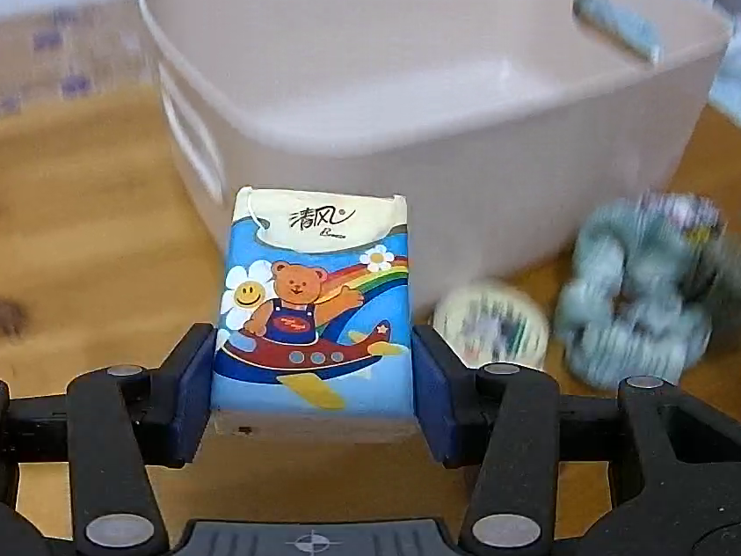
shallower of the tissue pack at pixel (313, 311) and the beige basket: The tissue pack.
